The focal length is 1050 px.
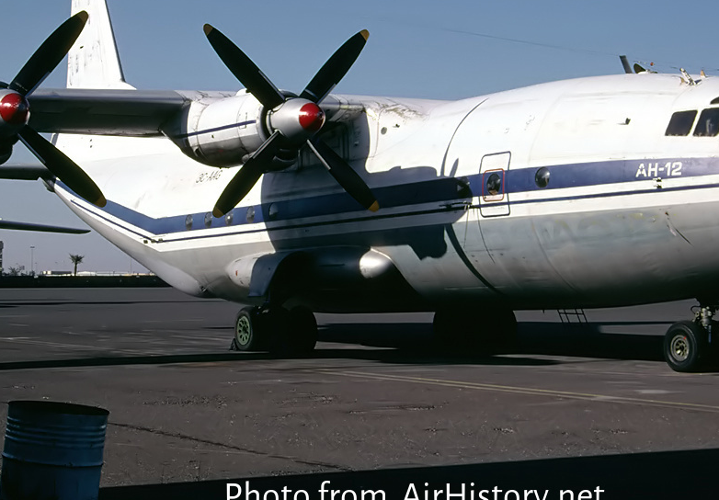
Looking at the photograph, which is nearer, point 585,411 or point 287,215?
point 585,411

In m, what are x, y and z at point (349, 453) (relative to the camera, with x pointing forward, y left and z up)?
(9.05, 0.08, -1.73)

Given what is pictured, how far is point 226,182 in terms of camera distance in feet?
77.4

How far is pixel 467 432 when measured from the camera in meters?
10.1

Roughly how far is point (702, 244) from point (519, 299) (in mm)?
3913

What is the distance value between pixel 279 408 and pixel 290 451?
2.92m

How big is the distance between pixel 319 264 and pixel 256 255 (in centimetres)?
249

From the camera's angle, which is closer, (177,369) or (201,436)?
(201,436)

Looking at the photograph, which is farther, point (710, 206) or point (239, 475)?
point (710, 206)

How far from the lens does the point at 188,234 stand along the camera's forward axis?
24186 millimetres

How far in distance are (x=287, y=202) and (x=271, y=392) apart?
8278 millimetres

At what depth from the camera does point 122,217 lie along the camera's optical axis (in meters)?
26.7

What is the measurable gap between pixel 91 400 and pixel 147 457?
4.33 m

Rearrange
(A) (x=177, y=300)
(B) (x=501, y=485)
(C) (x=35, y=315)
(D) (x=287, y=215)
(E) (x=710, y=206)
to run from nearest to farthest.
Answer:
(B) (x=501, y=485)
(E) (x=710, y=206)
(D) (x=287, y=215)
(C) (x=35, y=315)
(A) (x=177, y=300)

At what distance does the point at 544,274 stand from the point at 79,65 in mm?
19594

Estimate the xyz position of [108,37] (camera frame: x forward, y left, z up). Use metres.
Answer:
(30.51, 7.23, 6.15)

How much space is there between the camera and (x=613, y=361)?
18.4 m

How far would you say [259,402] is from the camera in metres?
12.7

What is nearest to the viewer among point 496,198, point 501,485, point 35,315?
point 501,485

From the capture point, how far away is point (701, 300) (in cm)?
1574

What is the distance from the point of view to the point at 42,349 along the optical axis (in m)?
22.0

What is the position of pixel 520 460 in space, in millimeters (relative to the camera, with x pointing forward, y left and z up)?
(8626, -1322, -1718)

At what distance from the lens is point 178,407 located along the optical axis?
12.2 meters
